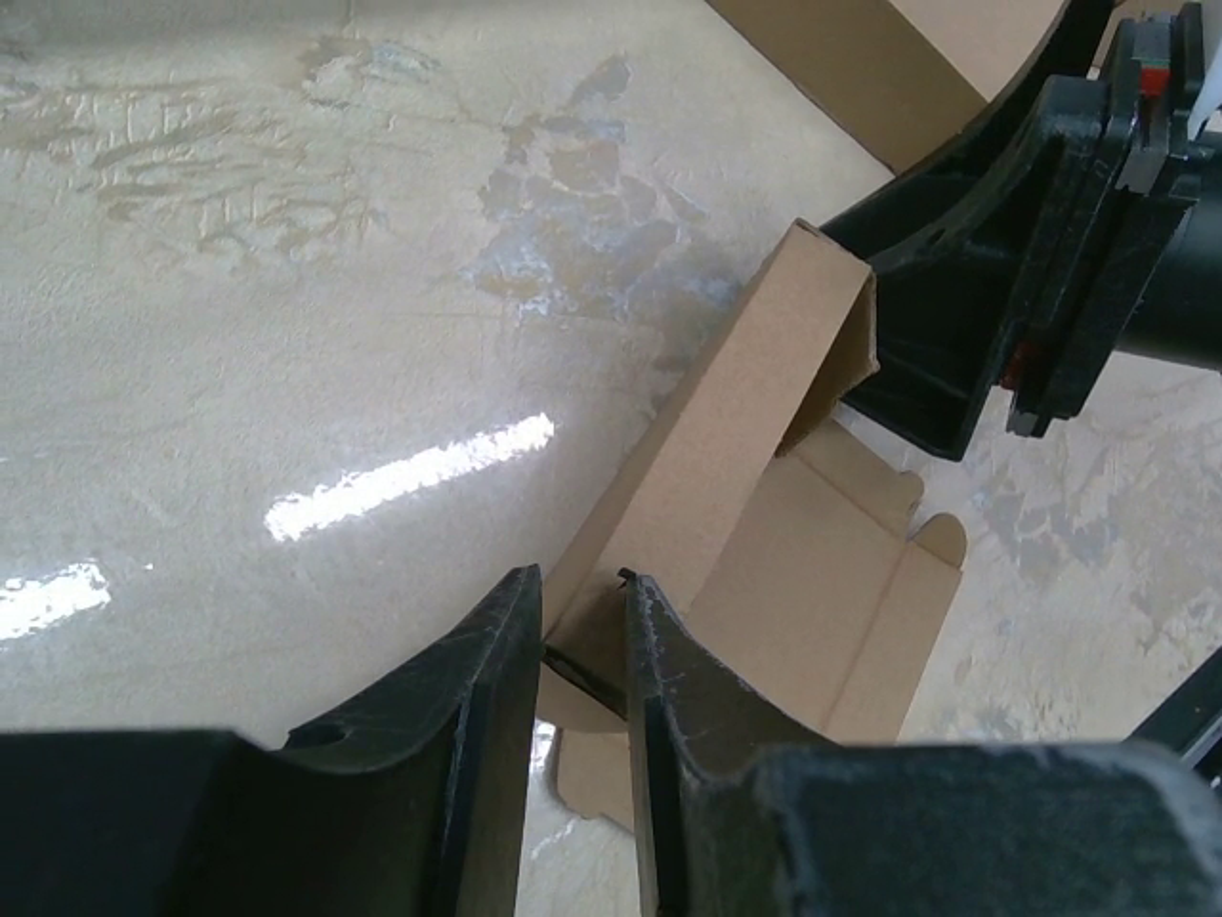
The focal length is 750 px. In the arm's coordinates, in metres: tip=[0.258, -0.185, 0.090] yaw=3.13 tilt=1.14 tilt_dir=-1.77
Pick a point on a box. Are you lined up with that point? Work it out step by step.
Box: pixel (791, 568)
Where the gripper would land if it went straight down: (581, 587)
Error right in the picture ≈ 0.107 m
Error up in the picture ≈ 0.018 m
Picture right, in the arm's axes = (cos(yaw), sin(yaw)) = (cos(3.13), sin(3.13)) = (-1.000, 0.012)
Picture up, in the arm's axes = (-sin(yaw), cos(yaw)) = (-0.012, -1.000)
Move = error right × picture right + error up × picture up = 0.107 × (-1.000, 0.012) + 0.018 × (-0.012, -1.000) = (-0.107, -0.017) m
Target = tip + move = (0.258, -0.185) + (-0.107, -0.017) = (0.151, -0.202) m
Length of the move = √((-0.107)² + (-0.017)²) = 0.108 m
Lined up (within 0.02 m)? 0.108 ≥ 0.02, so no
